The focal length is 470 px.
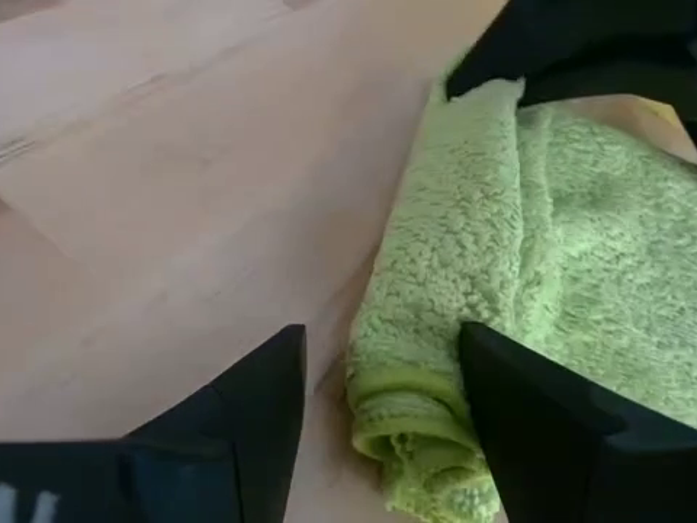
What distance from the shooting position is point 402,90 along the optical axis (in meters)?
0.179

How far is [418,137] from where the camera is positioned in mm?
153

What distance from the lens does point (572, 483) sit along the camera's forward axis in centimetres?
6.4

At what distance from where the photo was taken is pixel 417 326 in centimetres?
10.7

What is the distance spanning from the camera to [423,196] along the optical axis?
0.428 feet

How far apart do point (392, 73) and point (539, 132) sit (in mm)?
60

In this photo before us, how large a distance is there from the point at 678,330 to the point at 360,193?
0.347 ft

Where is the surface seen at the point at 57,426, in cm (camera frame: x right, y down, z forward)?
(-5.6, 3.2, 8.8)

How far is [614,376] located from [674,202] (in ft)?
0.242

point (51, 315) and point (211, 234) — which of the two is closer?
point (51, 315)

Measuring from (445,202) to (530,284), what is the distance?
0.107 feet

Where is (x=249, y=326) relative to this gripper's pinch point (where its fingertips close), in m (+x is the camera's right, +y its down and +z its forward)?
(-0.032, -0.004, 0.002)

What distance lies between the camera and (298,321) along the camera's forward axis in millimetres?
117

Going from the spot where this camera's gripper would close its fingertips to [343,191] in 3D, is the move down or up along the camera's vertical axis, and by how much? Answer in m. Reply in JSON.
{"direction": "up", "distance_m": 0.040}

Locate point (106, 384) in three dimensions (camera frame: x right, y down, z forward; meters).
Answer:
(-0.049, 0.025, 0.095)

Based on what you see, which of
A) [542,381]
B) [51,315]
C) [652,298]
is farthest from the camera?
[652,298]

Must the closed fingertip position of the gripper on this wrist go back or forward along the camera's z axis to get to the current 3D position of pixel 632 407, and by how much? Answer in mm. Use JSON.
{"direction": "back", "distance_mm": 43}

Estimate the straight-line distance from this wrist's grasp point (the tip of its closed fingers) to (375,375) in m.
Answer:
0.011

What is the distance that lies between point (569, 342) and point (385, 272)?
5.9 cm

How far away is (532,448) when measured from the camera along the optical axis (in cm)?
7.5

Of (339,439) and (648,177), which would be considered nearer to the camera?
(339,439)

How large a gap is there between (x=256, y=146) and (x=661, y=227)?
136 millimetres

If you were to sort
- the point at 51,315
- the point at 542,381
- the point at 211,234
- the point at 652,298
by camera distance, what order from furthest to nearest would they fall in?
the point at 652,298 → the point at 211,234 → the point at 51,315 → the point at 542,381

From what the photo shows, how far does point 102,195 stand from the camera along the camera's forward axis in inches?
4.58

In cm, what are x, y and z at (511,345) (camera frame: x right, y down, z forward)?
(3.1, 1.6, 9.2)

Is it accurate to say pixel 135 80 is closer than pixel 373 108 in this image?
Yes

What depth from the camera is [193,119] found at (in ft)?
0.455
